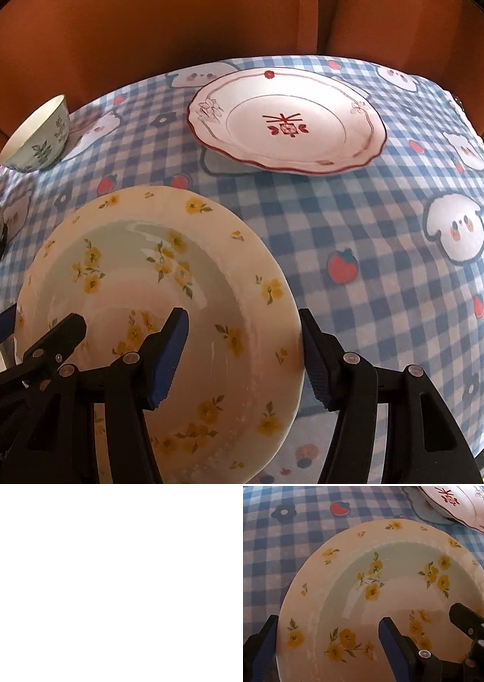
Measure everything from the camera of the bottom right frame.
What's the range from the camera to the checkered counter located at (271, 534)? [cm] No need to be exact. About 16 centimeters.
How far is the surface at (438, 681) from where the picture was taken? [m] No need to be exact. About 0.06 meters.
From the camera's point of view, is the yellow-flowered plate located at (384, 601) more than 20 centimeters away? No.
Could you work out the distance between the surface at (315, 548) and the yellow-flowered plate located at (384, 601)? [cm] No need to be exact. About 8 centimeters.
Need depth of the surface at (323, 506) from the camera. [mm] About 180 millimeters.
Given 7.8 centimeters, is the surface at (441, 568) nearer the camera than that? No.
